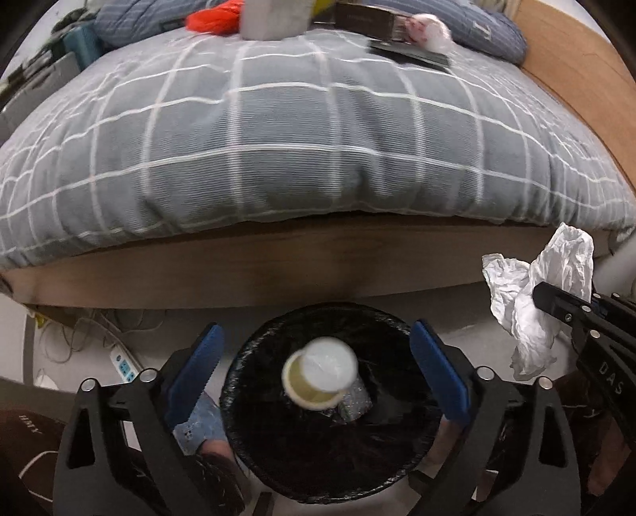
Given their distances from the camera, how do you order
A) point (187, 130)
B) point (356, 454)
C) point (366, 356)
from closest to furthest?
point (187, 130)
point (356, 454)
point (366, 356)

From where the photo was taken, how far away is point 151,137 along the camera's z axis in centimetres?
9.2

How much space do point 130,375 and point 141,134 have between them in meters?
0.616

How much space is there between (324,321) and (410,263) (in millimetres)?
147

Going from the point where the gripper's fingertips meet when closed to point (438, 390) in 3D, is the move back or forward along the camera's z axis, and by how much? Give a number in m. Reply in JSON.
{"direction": "back", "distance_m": 0.052}

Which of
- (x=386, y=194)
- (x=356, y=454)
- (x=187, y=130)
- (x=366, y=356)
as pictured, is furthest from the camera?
(x=366, y=356)

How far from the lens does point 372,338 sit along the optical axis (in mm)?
348

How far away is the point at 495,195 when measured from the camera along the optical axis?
0.412ft

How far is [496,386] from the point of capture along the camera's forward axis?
2.22 inches

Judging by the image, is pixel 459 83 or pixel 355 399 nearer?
pixel 459 83

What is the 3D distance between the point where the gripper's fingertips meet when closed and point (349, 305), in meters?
0.193

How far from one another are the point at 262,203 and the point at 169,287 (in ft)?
0.617

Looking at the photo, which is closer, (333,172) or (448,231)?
(333,172)

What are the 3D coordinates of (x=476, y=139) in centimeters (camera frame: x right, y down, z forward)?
(9.7, -7.3, 11.0)

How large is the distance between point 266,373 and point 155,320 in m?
0.394

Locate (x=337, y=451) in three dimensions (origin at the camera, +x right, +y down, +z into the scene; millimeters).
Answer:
(37, 313, 309)

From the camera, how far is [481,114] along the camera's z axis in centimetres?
10.8

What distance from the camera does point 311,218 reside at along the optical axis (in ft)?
0.562

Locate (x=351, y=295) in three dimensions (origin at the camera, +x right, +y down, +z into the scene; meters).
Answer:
(0.047, 0.045, 0.312)

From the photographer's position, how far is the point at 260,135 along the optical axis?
0.327ft

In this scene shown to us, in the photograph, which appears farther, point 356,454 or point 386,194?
point 356,454

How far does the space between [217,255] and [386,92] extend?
166mm

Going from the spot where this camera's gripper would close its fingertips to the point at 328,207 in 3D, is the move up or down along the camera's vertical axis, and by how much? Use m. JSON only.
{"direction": "up", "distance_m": 0.063}

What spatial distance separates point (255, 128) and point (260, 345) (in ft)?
0.855

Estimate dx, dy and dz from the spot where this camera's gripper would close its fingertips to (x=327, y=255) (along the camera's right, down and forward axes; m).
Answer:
(0.010, -0.039, 0.078)

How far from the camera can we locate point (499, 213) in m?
0.138

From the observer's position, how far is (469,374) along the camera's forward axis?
0.219 ft
